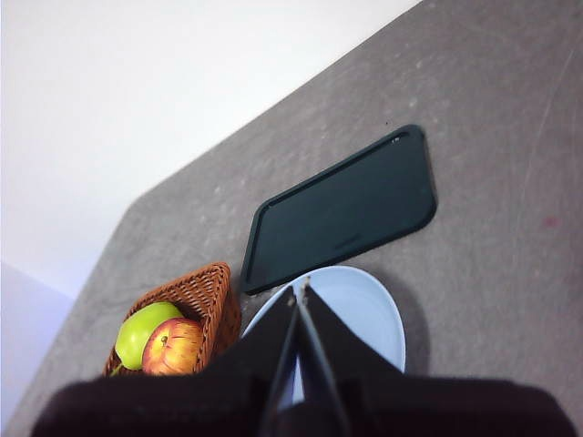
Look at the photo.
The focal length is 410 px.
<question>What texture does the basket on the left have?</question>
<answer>Brown woven wicker</answer>
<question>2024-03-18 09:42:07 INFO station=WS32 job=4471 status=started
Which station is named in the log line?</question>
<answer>WS32</answer>
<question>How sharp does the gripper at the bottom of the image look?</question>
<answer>It looks dark and blurry, out of focus compared with the objects on the table.</answer>
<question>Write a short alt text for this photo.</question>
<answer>A gripper hovers over a tabletop with a round dish, a dark rectangular tray and a basket of fruit.</answer>
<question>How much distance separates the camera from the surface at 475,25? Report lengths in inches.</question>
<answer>About 21.5 inches from the camera.</answer>
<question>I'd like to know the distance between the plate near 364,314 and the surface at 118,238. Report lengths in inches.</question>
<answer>Close to 31.7 inches.</answer>
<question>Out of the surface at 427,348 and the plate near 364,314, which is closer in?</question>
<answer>Pretty sure it's the surface at 427,348.</answer>
